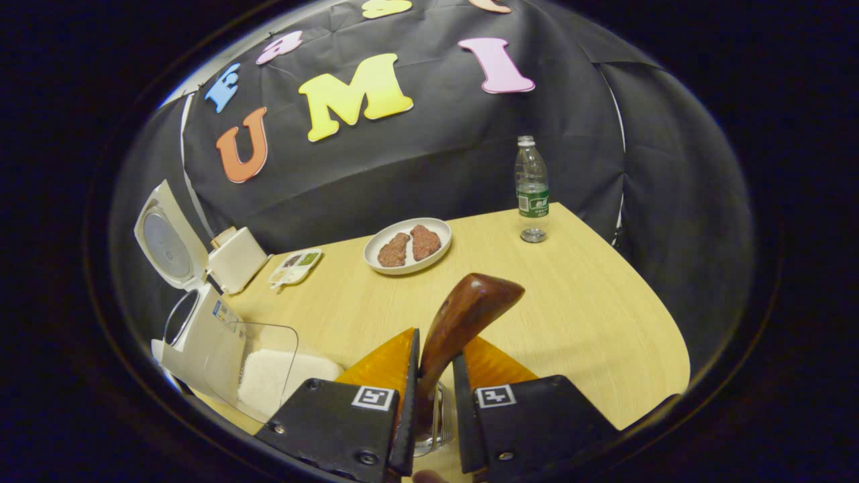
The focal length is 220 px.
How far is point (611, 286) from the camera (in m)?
0.234
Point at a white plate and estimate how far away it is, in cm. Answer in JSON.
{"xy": [433, 223], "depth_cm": 51.5}
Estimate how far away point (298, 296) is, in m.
0.420
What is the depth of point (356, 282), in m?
0.419
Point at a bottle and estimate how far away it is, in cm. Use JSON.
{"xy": [532, 173], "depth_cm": 31.6}
